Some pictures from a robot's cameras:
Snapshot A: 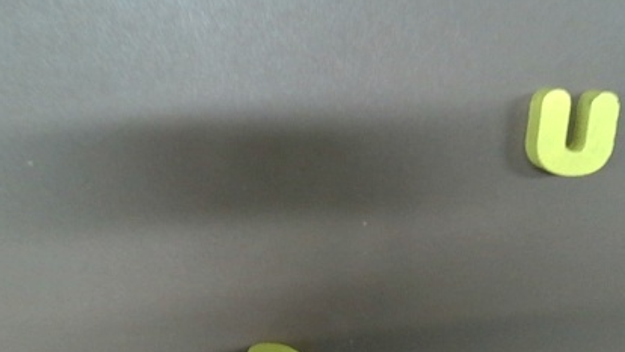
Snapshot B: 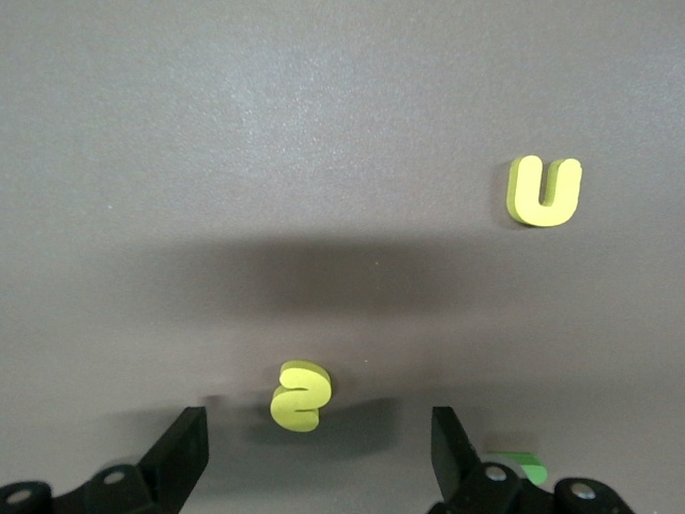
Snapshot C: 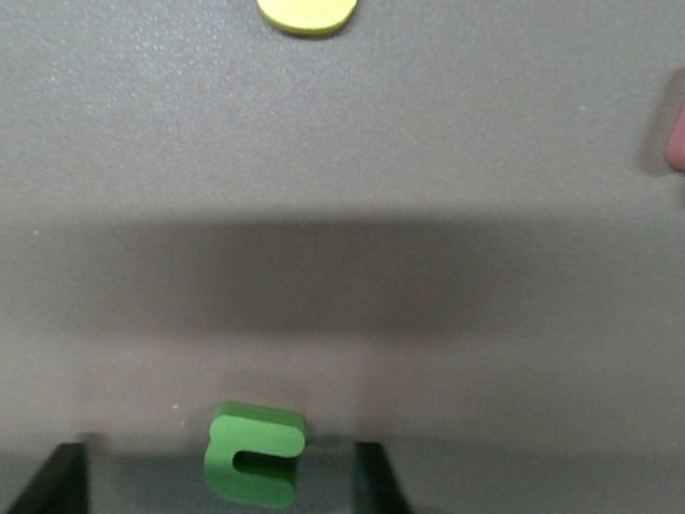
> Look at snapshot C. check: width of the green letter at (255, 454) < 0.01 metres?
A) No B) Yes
A
